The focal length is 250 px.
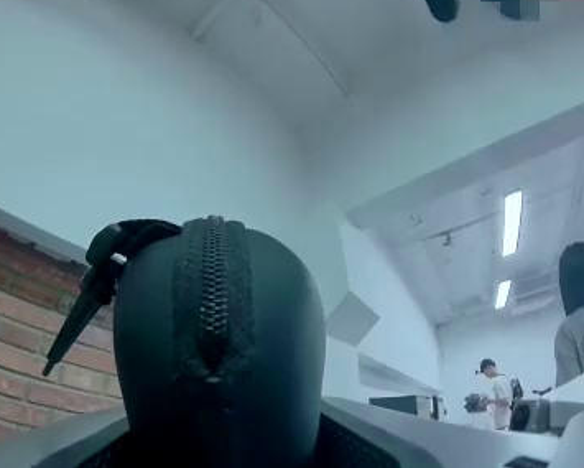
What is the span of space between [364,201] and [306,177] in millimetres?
567

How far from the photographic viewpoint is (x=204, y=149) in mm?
1046

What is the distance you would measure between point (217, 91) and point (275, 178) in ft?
2.17

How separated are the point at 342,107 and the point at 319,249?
4.248 feet

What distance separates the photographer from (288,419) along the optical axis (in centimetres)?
6.1

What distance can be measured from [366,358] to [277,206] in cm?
100.6

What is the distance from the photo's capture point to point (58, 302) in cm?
43.6

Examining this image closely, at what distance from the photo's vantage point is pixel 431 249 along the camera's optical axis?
110.63 inches

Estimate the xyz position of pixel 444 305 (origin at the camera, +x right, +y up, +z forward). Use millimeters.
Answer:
(2488, -1050, 3713)

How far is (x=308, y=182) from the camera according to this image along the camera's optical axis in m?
1.78

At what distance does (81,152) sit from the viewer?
1.847 feet

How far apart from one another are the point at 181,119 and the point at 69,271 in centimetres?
80.9

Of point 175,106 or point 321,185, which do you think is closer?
point 175,106

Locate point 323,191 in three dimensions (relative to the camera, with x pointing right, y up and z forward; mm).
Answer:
(201, 270, 1634)

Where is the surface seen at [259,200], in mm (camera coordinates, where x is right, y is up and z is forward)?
(-155, 165, 1202)

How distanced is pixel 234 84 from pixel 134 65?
0.83 metres

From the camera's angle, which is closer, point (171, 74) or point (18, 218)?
point (18, 218)

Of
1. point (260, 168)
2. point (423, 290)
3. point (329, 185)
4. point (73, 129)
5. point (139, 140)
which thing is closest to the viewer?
point (73, 129)

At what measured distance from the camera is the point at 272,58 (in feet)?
5.64

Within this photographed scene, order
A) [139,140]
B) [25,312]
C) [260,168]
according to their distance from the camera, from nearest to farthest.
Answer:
[25,312]
[139,140]
[260,168]

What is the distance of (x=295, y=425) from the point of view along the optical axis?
6.3 cm

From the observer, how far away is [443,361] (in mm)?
3390

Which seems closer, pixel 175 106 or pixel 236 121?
pixel 175 106
